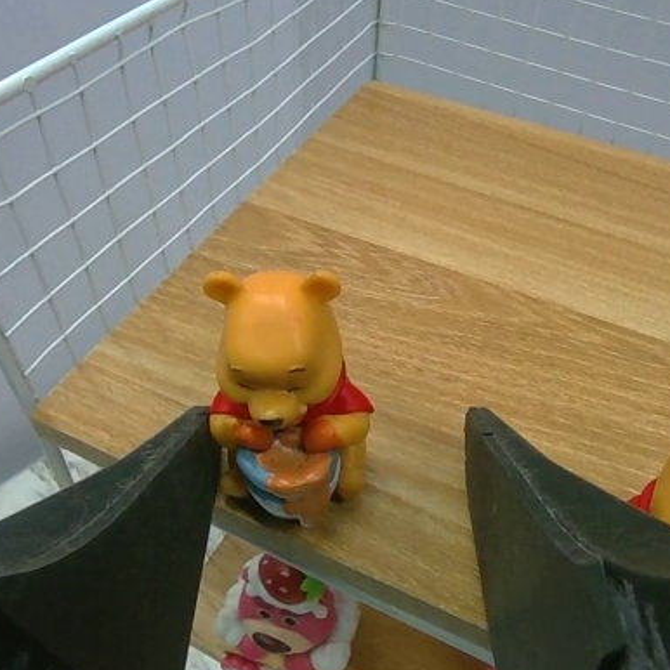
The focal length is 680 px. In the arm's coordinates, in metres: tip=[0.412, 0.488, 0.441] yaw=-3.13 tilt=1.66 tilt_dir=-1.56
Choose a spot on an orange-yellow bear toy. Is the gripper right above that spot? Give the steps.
Orange-yellow bear toy: pixel (287, 413)
Where the gripper would land: (339, 421)
Gap right in the picture ≈ -0.010 m
Gap up in the picture ≈ -0.019 m
Picture right, in the arm's axes = (cos(yaw), sin(yaw)) = (cos(-3.13), sin(-3.13)) = (-1.000, -0.012)
Picture up, in the arm's axes = (-sin(yaw), cos(yaw)) = (0.012, -1.000)
Move = gap right × picture right + gap up × picture up = -0.010 × (-1.000, -0.012) + (-0.019) × (0.012, -1.000) = (0.010, 0.019) m
Target = tip + move = (0.412, 0.488) + (0.010, 0.019) = (0.422, 0.507) m
Distance to move = √(0.010² + 0.019²) = 0.021 m
Lined up (within 0.02 m)? 0.021 ≥ 0.02, so no
